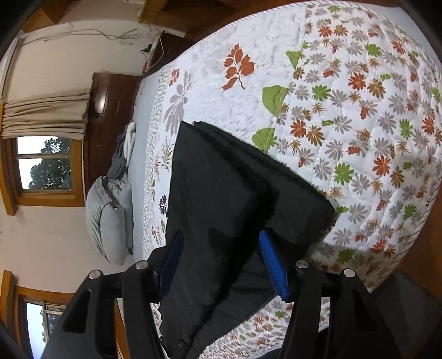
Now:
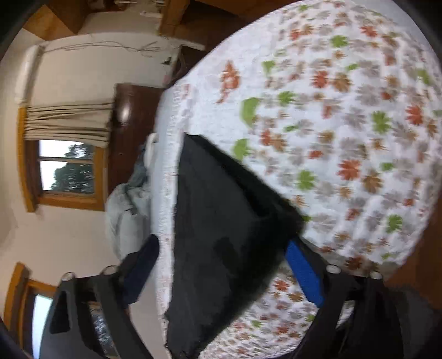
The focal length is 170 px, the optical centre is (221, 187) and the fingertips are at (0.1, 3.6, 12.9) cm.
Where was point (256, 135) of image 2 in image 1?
[286, 125]
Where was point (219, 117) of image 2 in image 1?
[229, 103]
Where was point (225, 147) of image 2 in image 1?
[244, 135]
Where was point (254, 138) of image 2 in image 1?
[283, 128]
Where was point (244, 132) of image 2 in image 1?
[269, 121]
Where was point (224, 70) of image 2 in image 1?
[230, 55]
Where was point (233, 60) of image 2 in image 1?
[243, 45]
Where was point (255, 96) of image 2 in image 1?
[282, 84]
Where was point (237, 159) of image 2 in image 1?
[263, 149]
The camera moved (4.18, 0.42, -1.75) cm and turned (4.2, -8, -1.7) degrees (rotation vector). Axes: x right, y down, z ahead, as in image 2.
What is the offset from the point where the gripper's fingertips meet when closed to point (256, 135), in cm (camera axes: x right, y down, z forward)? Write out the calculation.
Match in image 1: (286, 125)
Lens distortion: too large to triangulate
Depth ≈ 13.6 cm
Right of the camera ≈ 3.0 cm
Down from the camera ≈ -4.4 cm
Offset = (right, down, depth) - fingertips = (3.0, -4.4, 13.6) - (0.1, 3.6, 12.9) = (2.9, -8.0, 0.7) cm
Between the fingers? no
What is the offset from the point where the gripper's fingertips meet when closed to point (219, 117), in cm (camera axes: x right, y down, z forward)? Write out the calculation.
Match in image 1: (229, 103)
Lens distortion: small
Without the rotation = (229, 103) rotated by (-4.2, 8, 1.7) degrees = (255, 117)
Shift in x = 255 - 219 = 36 px
Pixels from centre = 255 - 221 = 34 px
Depth = (focal length * move right - pixels from centre * move ahead) / shift = (170 * 4.18 - 34 * (-1.75)) / 36 = (710.6 - (-59.5)) / 36 = 770.1 / 36 = 21.4 cm
Right of the camera ≈ -0.2 cm
Down from the camera ≈ -9.4 cm
Offset = (right, down, depth) - fingertips = (-0.2, -9.4, 21.4) - (0.1, 3.6, 12.9) = (-0.3, -13.0, 8.5) cm
Between the fingers? no
